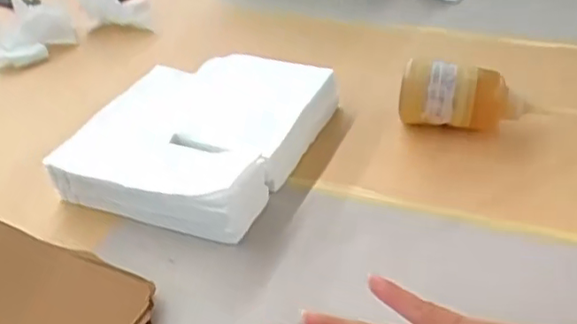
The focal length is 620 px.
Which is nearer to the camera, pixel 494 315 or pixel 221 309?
pixel 221 309

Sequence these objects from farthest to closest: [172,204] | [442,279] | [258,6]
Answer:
[258,6], [442,279], [172,204]

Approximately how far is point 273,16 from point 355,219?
0.456 metres

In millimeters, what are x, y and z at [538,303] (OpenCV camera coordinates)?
(207, 117, 510)

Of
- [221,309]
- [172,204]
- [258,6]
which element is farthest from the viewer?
[258,6]

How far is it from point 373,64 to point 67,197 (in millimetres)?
466

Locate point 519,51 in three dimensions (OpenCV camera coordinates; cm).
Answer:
(28.0, -13.3, 74.4)

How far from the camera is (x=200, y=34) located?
3.388 ft

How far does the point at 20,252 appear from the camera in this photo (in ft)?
1.390

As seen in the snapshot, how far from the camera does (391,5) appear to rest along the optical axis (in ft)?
3.021

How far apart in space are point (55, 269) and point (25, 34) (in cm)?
44.5

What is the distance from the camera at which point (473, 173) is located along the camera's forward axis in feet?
2.044

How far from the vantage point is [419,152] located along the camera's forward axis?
2.026 ft

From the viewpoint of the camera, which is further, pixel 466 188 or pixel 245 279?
pixel 466 188

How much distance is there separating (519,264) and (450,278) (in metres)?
0.059

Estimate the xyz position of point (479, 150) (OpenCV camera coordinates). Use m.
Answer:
(0.189, -0.012, 0.610)

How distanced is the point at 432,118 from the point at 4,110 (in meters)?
0.485

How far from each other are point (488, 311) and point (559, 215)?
168 mm

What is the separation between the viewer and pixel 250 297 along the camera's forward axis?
17.18 inches

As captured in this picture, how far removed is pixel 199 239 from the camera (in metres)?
0.483

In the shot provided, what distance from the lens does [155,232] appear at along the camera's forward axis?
496 mm

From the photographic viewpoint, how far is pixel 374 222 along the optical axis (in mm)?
506

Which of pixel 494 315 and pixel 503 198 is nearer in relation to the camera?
pixel 494 315
